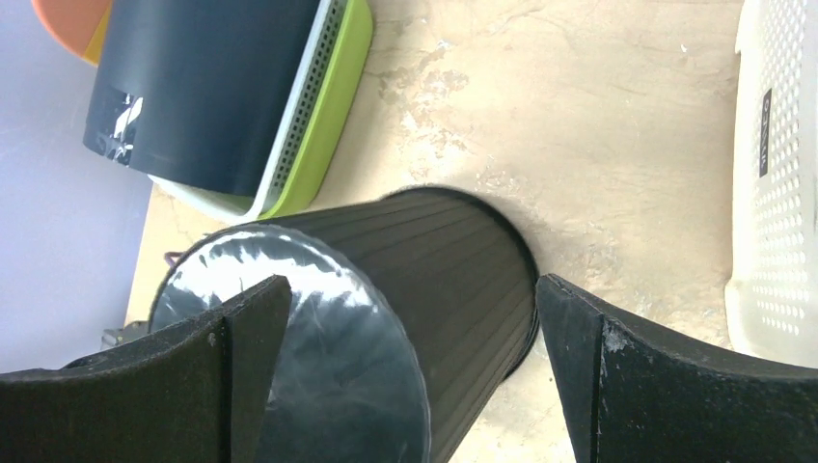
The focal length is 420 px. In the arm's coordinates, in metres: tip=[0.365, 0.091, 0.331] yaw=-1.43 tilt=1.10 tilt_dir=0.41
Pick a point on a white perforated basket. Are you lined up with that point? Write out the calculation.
White perforated basket: at (771, 294)
Going straight down, the gripper lands at: (563, 289)
Offset right in the picture ≈ 0.148 m
Offset up in the picture ≈ -0.007 m
Picture right, in the arm's axes = (cos(yaw), sin(yaw)) = (cos(-1.43), sin(-1.43)) = (0.140, -0.990)
Picture up, in the arm's axes = (-sin(yaw), cos(yaw)) = (0.990, 0.140)
Move = offset right * picture right + offset up * picture up = 0.148 * (0.140, -0.990) + (-0.007) * (0.990, 0.140) = (0.014, -0.147) m
Goal = tip + move = (0.365, 0.091) + (0.014, -0.147) = (0.379, -0.056) m
Distance to move = sqrt(0.014^2 + (-0.147)^2) = 0.148 m
Lined up (within 0.02 m)? 0.148 >= 0.02, so no
